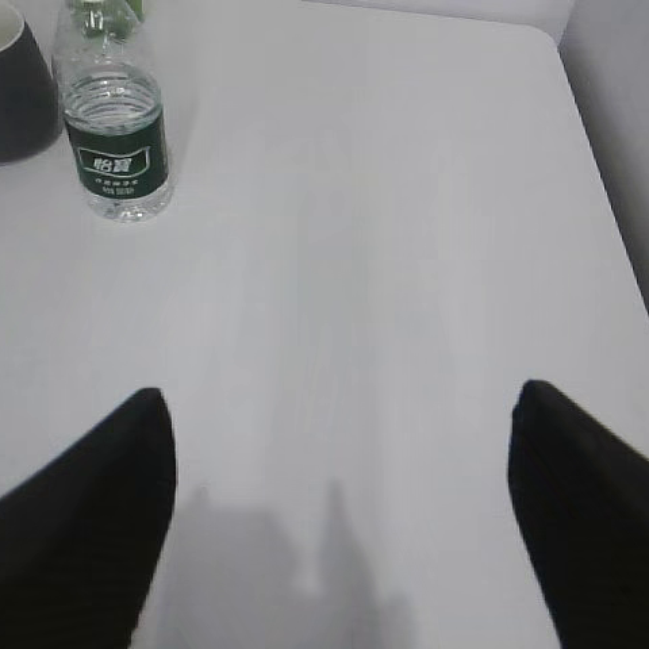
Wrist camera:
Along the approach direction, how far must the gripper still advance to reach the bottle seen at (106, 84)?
Only counting the approach direction, the bottle seen at (106, 84) is forward of the fingertip plane by 26.8 cm.
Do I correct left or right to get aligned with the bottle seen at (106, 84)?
From the hand's current position, the bottle seen at (106, 84) is to the left.
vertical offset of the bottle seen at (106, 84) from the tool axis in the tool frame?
For the arm to point straight at the bottle seen at (106, 84), its up/down shift in the gripper frame is 3.1 cm up.
